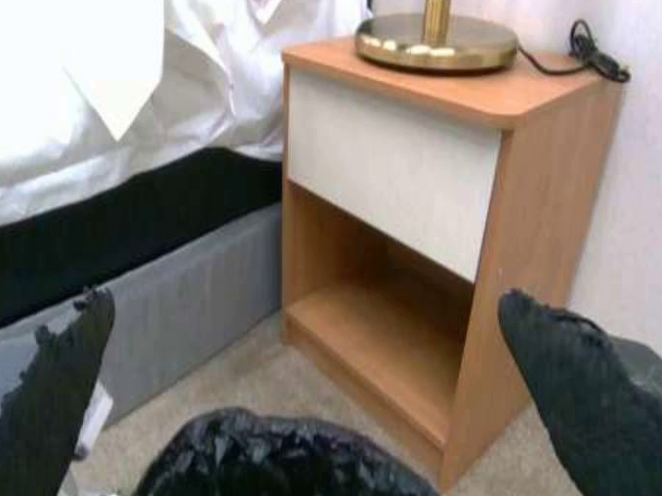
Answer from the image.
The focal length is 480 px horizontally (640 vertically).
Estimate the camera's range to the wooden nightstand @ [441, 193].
It's roughly 23.9 inches from the lens.
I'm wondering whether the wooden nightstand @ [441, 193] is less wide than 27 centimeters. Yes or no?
No
